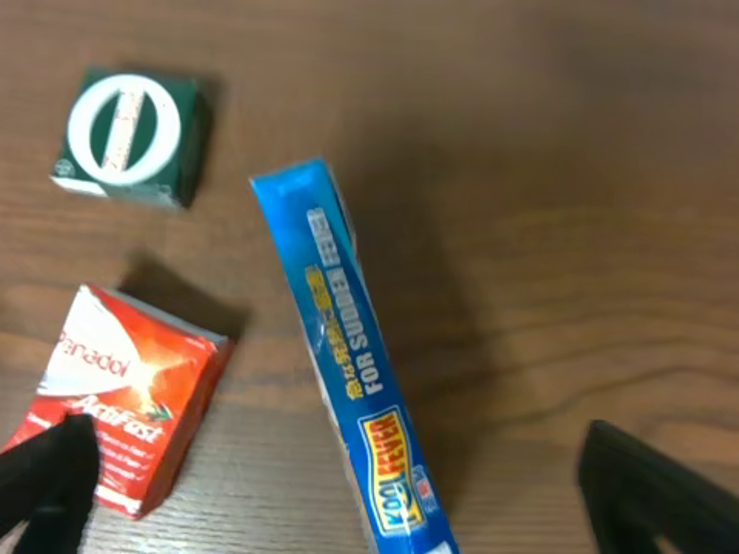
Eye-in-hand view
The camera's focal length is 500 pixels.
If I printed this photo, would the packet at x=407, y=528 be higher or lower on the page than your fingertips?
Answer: lower
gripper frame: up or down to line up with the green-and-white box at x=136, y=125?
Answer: up
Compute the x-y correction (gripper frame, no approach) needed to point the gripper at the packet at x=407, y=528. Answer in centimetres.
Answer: 2.1 cm right, then 6.2 cm down
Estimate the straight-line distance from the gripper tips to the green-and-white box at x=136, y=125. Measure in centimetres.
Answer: 21.1 cm
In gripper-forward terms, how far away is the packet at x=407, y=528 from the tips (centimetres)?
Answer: 3.4 cm
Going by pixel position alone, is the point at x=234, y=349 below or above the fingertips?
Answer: above
